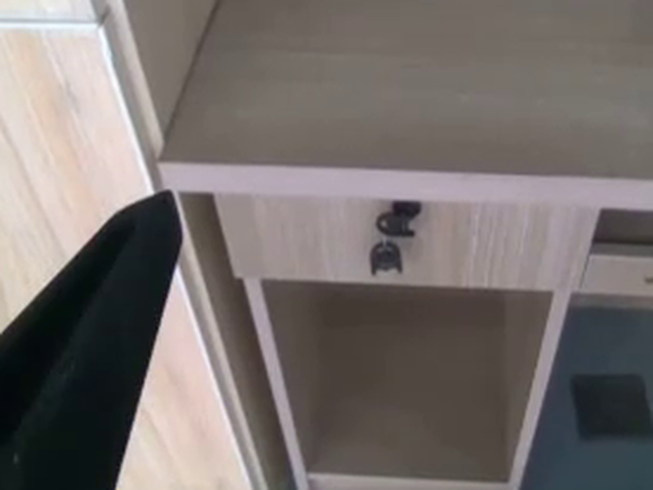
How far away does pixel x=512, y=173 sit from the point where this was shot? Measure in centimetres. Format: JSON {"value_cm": 50.2}
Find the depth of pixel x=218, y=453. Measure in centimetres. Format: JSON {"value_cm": 82.4}
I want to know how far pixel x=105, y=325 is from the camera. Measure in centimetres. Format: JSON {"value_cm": 10.5}
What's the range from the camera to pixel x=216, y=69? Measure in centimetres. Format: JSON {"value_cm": 58.8}
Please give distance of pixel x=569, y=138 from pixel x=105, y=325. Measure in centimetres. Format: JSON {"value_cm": 46.8}
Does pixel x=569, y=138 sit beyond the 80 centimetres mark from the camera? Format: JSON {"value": false}
